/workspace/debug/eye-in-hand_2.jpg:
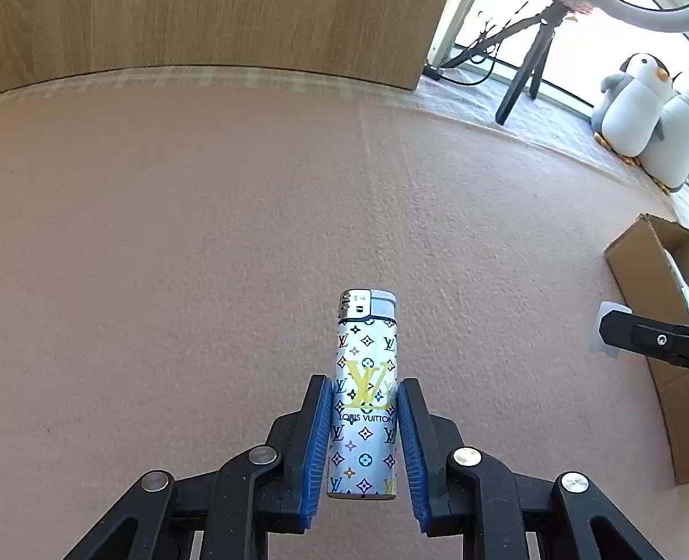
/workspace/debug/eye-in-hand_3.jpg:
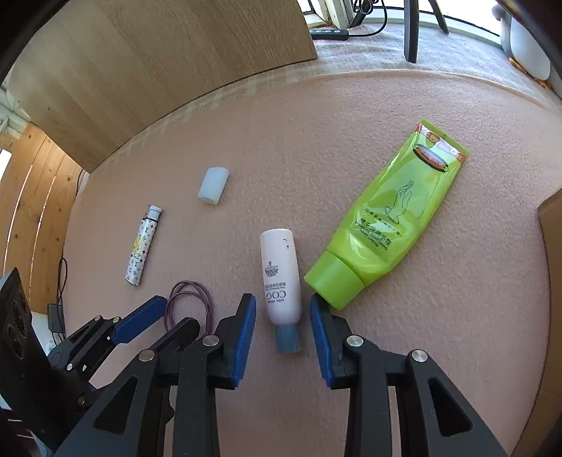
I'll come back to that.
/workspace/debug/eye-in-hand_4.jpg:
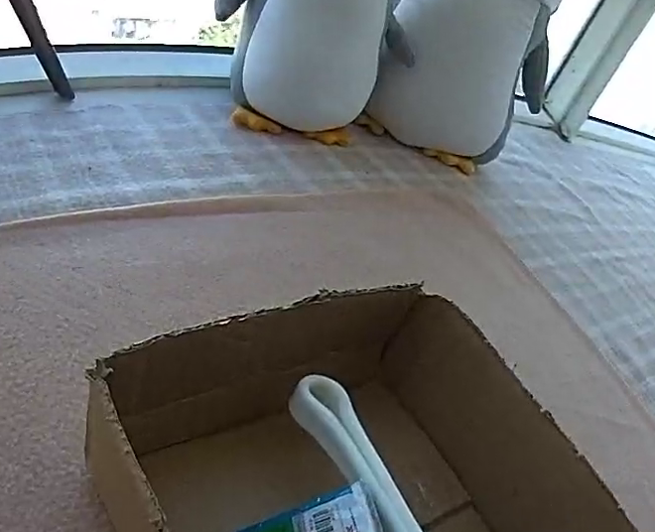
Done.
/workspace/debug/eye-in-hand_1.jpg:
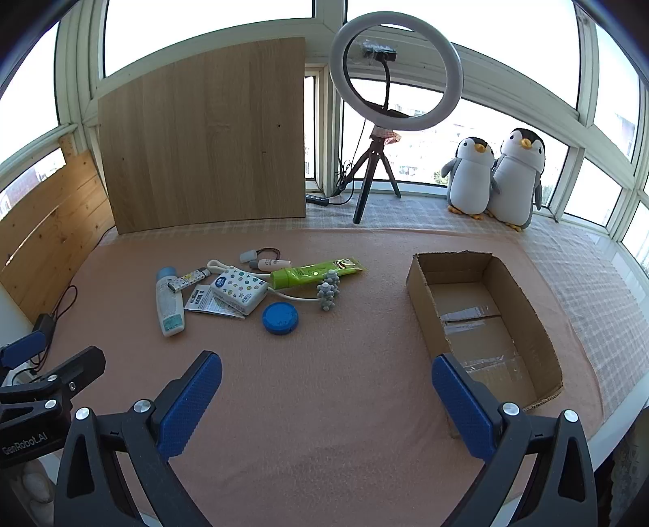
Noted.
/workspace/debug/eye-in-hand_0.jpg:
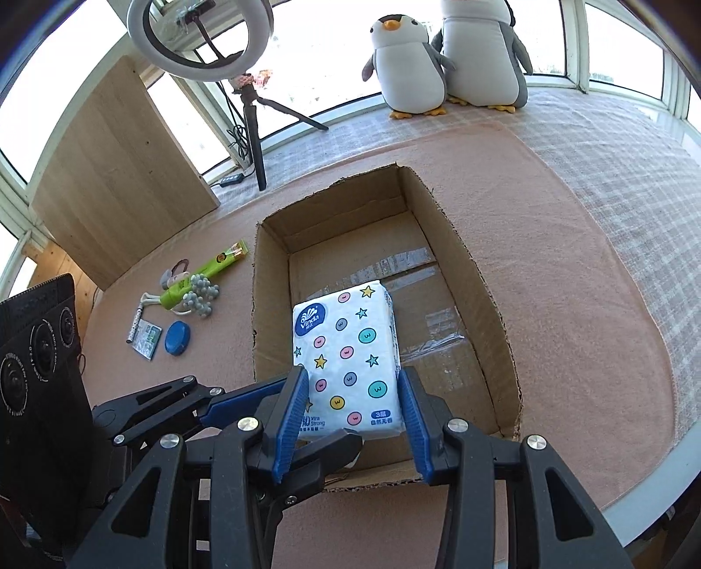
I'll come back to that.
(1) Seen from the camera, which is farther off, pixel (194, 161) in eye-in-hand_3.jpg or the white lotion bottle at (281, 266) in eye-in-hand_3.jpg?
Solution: Pixel (194, 161) in eye-in-hand_3.jpg.
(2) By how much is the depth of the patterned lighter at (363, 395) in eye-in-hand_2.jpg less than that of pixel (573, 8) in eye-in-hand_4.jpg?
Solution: 660 millimeters.
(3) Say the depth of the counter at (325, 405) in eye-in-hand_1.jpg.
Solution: ~264 millimeters.
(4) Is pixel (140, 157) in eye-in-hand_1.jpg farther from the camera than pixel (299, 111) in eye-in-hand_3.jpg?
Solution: Yes.
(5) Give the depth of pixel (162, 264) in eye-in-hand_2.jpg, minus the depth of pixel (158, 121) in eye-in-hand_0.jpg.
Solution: -117 millimeters.
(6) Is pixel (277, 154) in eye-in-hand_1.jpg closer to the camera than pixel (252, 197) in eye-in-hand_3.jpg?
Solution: No.
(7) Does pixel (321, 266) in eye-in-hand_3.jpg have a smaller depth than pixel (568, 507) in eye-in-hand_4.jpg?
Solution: Yes.
